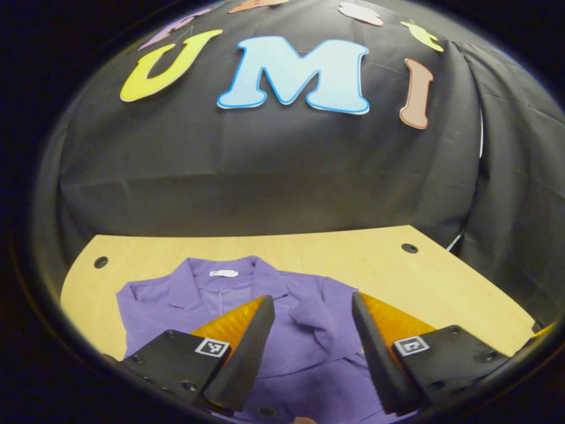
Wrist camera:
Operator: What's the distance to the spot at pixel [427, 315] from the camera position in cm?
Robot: 21.8 cm
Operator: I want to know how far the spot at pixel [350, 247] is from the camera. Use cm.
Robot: 47.4 cm
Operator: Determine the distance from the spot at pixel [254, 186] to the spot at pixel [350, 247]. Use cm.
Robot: 31.4 cm
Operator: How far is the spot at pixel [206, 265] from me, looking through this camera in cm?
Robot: 38.3 cm
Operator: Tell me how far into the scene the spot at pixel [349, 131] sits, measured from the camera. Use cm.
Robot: 43.5 cm
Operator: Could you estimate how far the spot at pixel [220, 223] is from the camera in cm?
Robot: 52.3 cm
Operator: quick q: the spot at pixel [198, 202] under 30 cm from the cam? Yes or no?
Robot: no
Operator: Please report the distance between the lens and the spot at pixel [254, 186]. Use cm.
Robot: 48.6 cm
